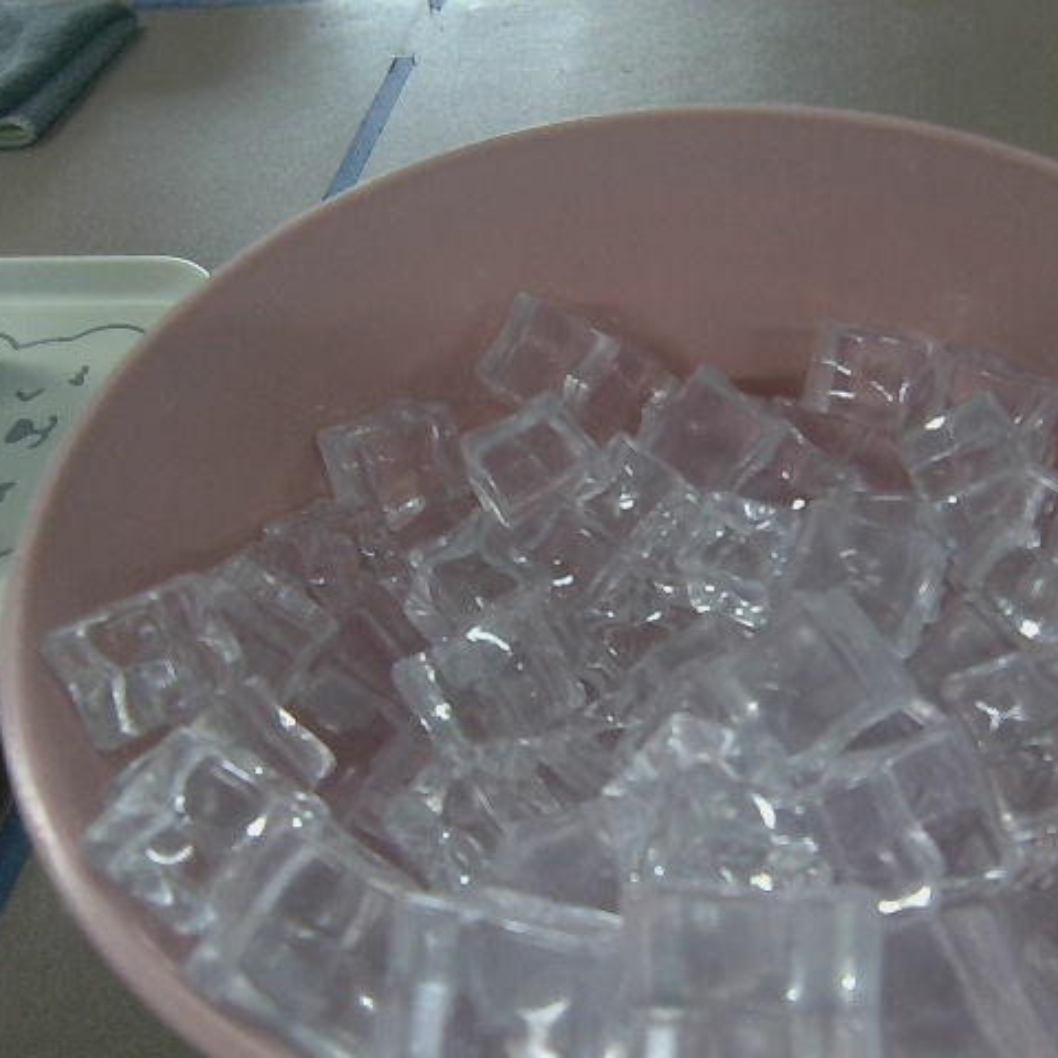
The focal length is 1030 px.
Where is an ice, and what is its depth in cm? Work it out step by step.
Position in the image: (150, 649)
Opposite edges: (118, 603), (176, 719)
Size in the image = √((176 − 118)² + (719 − 603)²) = 130 px
Real size ≈ 2.1 cm
Distance from the camera = focal length × real size ÷ size in the image = 1030 × 2.1 ÷ 130 = 16.6 cm
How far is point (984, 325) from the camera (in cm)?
21.5
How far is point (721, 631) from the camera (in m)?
0.20
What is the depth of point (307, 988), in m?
0.11
